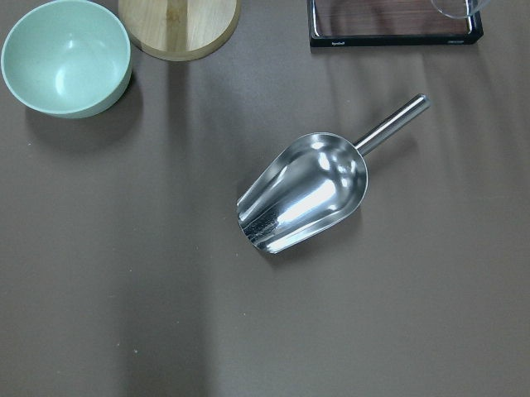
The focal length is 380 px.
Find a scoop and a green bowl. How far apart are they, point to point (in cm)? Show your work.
Scoop: pixel (313, 185), depth: about 41.9 cm
Green bowl: pixel (67, 51), depth: about 44.9 cm
Difference in the image plane: about 32.6 cm
Depth difference = 44.9 - 41.9 = 3.0 cm
Distance = sqrt(difference in the image plane^2 + depth difference^2) = sqrt(32.6^2 + 3.0^2) = 32.7 cm
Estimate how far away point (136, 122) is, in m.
0.45
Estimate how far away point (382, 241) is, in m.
0.43
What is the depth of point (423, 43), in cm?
47.9
